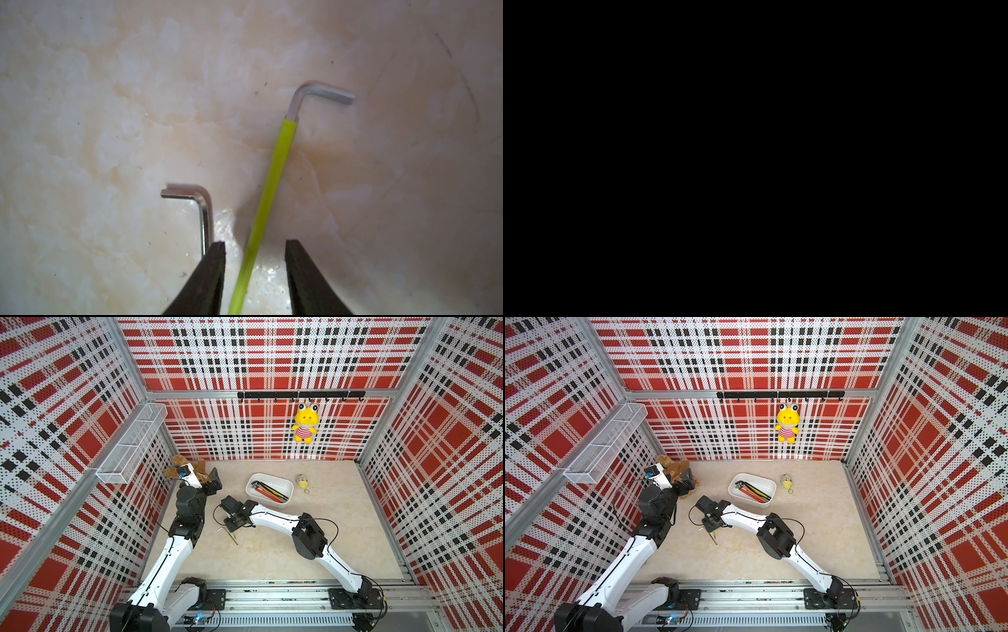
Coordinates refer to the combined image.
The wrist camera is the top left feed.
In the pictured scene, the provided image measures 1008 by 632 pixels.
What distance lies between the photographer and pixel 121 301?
4.97 inches

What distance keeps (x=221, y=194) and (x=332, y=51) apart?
101mm

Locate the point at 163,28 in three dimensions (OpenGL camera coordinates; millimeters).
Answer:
(-57, 77, -115)

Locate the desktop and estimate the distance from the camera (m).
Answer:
(81,109), 0.127 m

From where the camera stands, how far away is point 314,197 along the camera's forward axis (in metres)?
0.102

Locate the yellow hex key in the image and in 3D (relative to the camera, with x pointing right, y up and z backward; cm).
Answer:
(274,165), at (1.3, -0.5, -10.1)

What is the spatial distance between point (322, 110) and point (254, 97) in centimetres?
3.9

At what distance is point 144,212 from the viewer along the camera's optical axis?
4.76 inches

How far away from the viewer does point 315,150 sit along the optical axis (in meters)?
0.101

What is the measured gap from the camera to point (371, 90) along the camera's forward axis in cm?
9.5

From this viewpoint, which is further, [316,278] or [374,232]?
[374,232]

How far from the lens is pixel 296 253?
0.279 ft

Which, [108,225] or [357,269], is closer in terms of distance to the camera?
[357,269]

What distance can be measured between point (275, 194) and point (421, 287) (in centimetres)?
8.8

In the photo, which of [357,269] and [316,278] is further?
[357,269]

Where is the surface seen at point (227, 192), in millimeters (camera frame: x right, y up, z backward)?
(-15, -21, -110)

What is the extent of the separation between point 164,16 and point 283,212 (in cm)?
13.8

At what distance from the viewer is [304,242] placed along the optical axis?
104 mm

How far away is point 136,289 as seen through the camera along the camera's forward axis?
0.406 feet
